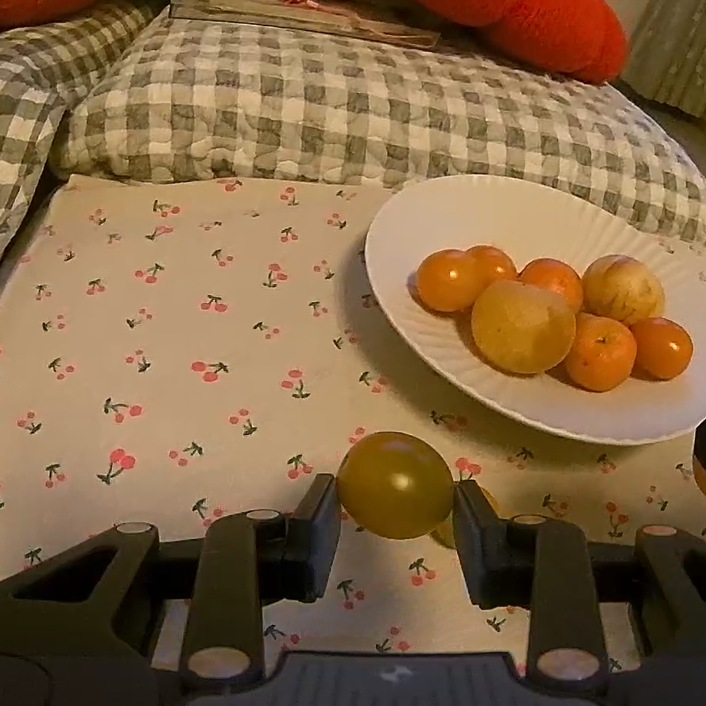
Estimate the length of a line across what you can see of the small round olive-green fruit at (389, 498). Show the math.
Actual size ~ 2.7 cm
Opposite edges: (371, 533), (422, 440)
Size in the image = sqrt((422 - 371)**2 + (533 - 440)**2) = 106 px
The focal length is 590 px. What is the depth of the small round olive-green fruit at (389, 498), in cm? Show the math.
Distance from the camera = focal length * actual size / size in the image = 590 * 2.7 / 106 = 15.0 cm
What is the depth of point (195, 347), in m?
0.278
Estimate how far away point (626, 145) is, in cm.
45.3
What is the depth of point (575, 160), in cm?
43.1
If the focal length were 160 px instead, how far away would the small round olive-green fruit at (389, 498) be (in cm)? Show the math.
Distance from the camera = focal length * actual size / size in the image = 160 * 2.7 / 106 = 4.1 cm
